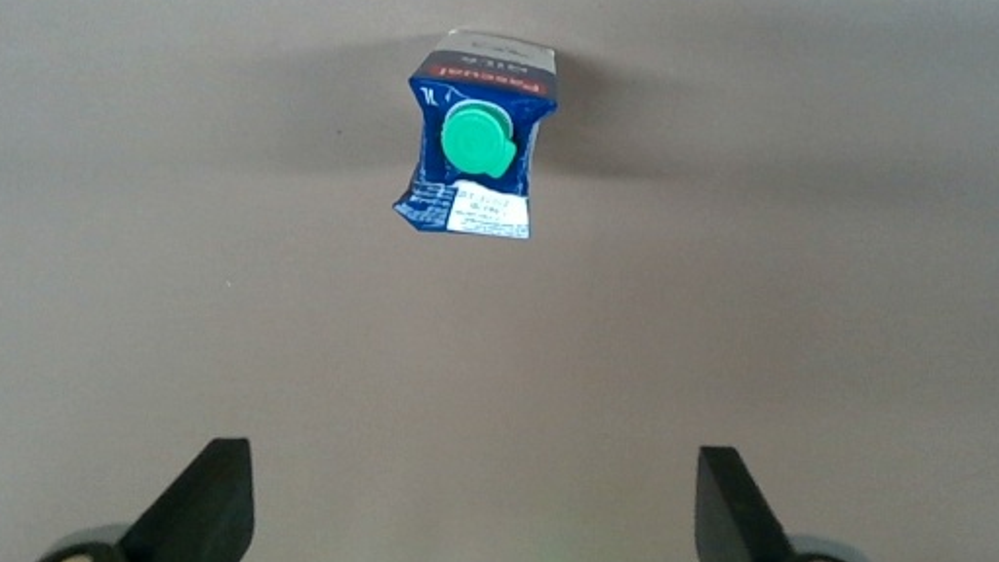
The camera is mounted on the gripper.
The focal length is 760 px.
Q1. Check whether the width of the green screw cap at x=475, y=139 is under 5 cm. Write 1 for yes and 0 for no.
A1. 1

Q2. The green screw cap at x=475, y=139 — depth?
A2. Approximately 35.0 cm.

